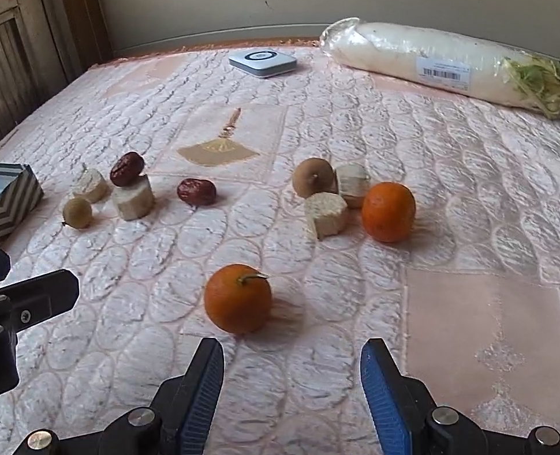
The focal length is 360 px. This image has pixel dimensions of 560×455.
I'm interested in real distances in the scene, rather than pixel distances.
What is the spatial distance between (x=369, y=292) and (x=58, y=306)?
152 millimetres

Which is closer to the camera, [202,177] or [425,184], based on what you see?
[425,184]

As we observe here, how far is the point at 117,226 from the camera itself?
0.772 ft

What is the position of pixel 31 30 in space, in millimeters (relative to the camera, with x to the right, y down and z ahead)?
(-532, -439, 539)

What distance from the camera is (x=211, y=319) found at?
0.163 meters

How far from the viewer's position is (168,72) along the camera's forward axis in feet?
1.567

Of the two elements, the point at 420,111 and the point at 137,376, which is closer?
the point at 137,376

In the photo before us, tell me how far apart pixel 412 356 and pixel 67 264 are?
221 millimetres

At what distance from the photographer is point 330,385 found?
0.144 metres

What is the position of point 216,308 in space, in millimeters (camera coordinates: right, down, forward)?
(-29, 37, 158)

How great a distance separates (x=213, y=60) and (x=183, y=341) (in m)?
0.449

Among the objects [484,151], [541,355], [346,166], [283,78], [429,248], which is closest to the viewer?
[541,355]

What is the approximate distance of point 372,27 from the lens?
1.177ft

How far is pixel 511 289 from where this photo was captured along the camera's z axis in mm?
167

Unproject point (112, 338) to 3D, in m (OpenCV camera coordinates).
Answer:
(-0.091, 0.058, 0.171)

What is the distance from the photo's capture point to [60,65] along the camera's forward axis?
651 mm

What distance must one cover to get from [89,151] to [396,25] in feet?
1.207

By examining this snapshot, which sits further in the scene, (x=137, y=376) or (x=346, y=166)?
(x=346, y=166)

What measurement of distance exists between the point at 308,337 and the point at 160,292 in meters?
0.087

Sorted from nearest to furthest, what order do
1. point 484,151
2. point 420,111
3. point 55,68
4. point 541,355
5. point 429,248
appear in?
point 541,355, point 429,248, point 484,151, point 420,111, point 55,68

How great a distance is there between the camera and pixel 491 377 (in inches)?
5.27

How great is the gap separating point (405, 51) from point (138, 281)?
1.141 ft

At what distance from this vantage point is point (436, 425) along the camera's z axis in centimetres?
6.7
